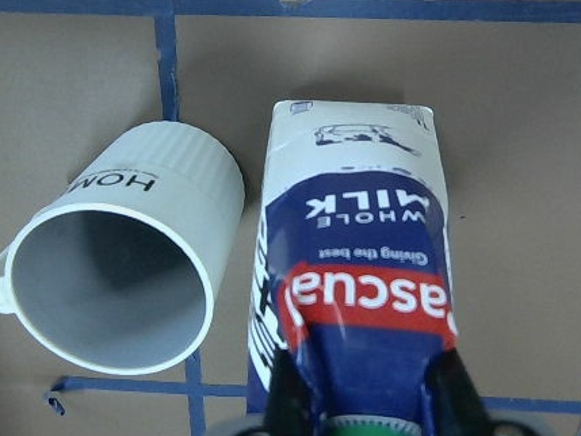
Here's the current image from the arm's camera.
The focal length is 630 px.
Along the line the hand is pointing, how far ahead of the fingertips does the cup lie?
about 0.145 m
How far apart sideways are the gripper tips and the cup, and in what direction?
left: 0.114 m
